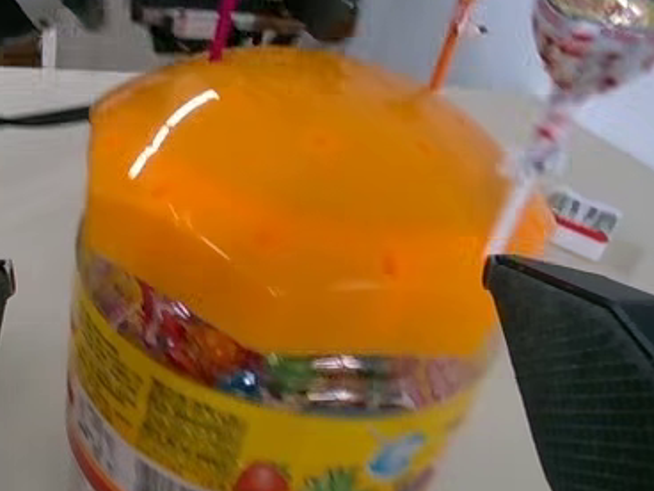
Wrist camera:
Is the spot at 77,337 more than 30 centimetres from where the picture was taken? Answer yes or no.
no
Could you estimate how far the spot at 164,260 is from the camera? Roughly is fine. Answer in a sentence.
Measured from the camera, the spot at 164,260 is 16 centimetres away.
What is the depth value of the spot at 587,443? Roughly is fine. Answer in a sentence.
The spot at 587,443 is at a depth of 8 centimetres.
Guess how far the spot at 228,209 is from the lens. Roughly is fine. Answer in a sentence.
The spot at 228,209 is at a depth of 16 centimetres.
